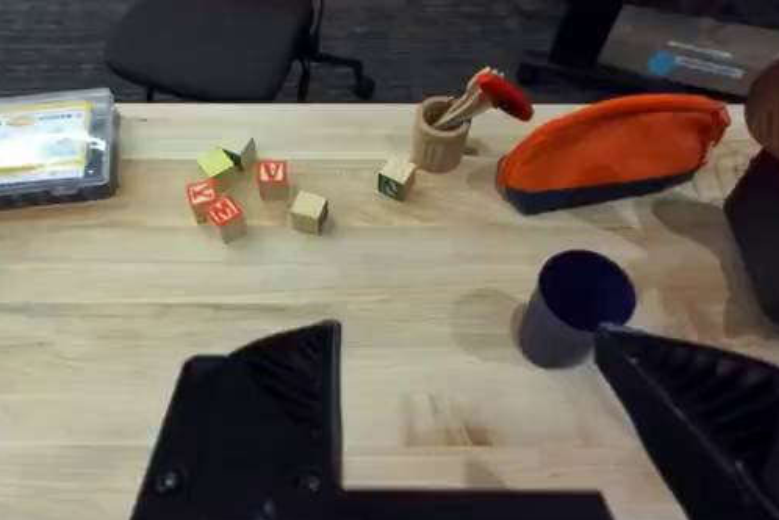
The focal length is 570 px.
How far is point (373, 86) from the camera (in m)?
1.88
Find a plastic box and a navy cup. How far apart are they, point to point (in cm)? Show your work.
Plastic box: pixel (21, 144), depth ≈ 61.0 cm
Navy cup: pixel (574, 306), depth ≈ 51.0 cm
Difference in the image plane ≈ 57.7 cm
Depth difference = 61.0 - 51.0 = 10.0 cm
Straight-line distance = √(difference in the image plane² + depth difference²) = √(57.7² + 10.0²) = 58.6 cm
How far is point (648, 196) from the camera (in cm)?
62.2
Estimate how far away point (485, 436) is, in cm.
49.7
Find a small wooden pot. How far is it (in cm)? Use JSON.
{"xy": [441, 138], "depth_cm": 59.2}
